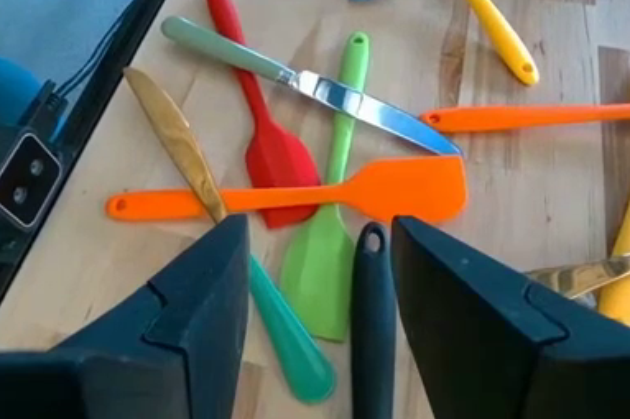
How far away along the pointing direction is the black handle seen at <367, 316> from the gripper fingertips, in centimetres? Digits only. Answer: 12.9
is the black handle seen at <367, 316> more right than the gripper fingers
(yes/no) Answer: Yes.
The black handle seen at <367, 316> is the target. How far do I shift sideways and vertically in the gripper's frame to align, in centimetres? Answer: 3.5 right, then 12.4 down
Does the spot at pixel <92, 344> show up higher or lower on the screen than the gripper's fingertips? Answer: Lower.
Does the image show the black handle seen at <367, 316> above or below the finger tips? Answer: Below.
